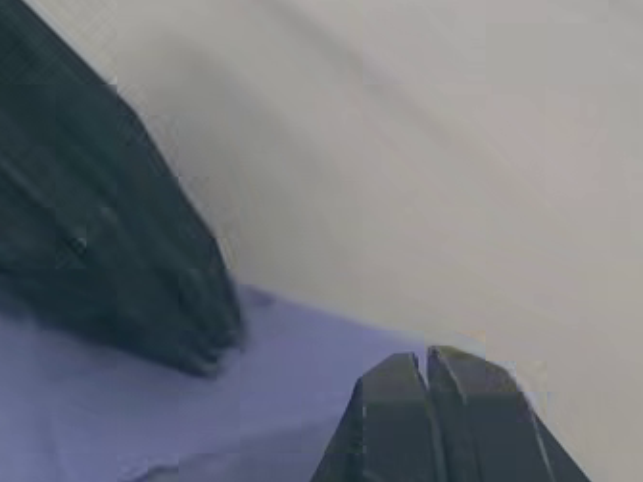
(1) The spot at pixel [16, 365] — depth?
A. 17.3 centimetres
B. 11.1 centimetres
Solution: B.
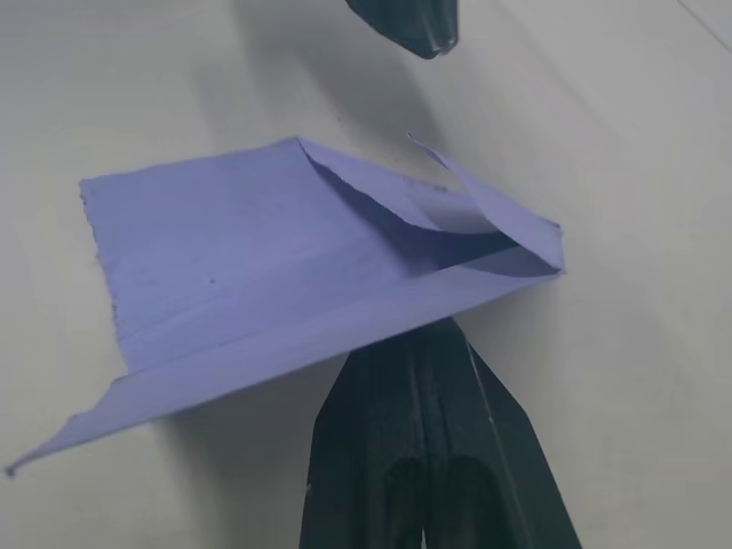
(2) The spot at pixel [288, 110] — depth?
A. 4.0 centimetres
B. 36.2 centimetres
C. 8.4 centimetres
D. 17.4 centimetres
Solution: D.
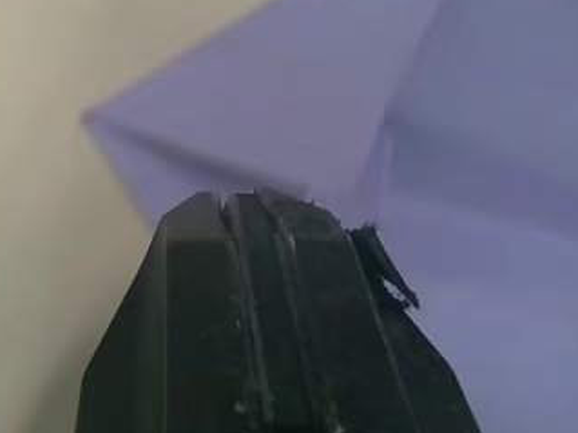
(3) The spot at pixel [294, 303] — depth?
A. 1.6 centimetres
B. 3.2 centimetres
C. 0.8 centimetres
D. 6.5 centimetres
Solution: D.
